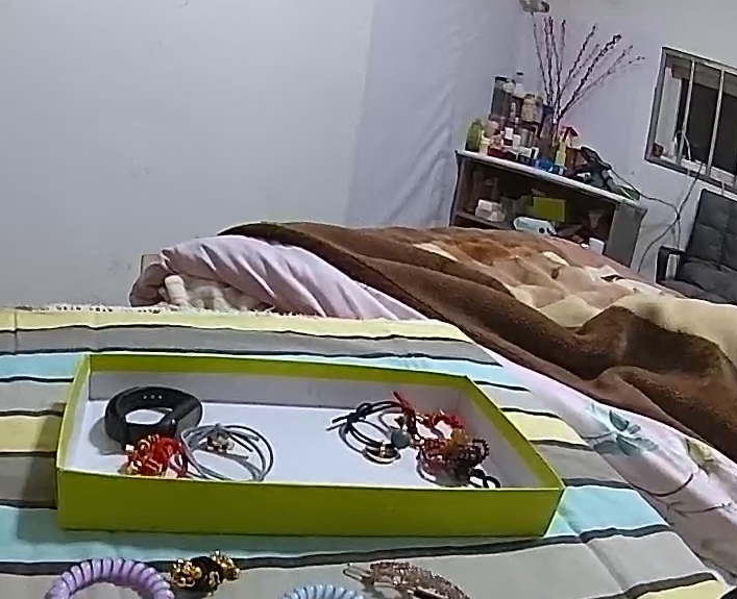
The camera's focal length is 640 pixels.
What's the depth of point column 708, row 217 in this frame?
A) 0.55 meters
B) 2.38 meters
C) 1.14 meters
B
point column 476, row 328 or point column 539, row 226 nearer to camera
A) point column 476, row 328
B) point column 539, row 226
A
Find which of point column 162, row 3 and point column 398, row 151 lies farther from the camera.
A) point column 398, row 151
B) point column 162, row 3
A
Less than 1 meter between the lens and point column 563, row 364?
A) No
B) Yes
B
